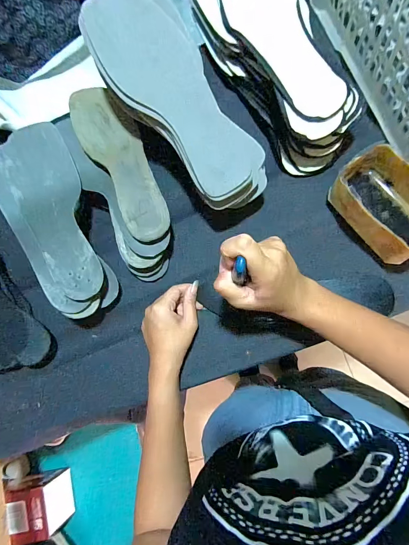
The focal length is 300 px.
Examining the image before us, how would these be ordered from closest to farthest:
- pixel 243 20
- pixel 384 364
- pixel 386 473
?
pixel 386 473
pixel 384 364
pixel 243 20

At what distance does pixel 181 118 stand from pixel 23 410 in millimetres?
451

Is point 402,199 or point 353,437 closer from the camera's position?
point 353,437

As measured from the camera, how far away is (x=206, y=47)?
0.45m

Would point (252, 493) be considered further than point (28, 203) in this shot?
No

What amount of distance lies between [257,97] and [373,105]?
0.15 meters

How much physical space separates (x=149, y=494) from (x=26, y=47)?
0.71 m

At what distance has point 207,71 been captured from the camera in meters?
0.47

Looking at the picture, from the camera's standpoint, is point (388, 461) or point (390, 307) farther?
point (390, 307)

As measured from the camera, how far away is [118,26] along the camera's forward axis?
336mm

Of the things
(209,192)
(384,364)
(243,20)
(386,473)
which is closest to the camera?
(386,473)

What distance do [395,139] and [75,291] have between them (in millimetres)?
449

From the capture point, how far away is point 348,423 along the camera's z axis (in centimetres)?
29.9

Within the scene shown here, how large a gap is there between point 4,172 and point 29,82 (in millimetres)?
274

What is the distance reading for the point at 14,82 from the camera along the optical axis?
0.55 m

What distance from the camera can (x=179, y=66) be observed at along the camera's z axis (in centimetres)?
34.3

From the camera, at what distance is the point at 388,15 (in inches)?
13.58

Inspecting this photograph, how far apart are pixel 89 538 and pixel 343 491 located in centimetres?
66.0

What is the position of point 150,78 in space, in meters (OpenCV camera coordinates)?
(-0.061, -0.215, 0.352)

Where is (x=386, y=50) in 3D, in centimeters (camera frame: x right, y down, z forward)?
(20.7, -24.9, 36.3)

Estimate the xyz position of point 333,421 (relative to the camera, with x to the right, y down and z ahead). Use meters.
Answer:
(0.131, 0.154, 0.299)

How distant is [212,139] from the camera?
1.169 feet

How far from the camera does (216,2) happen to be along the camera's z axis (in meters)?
0.40
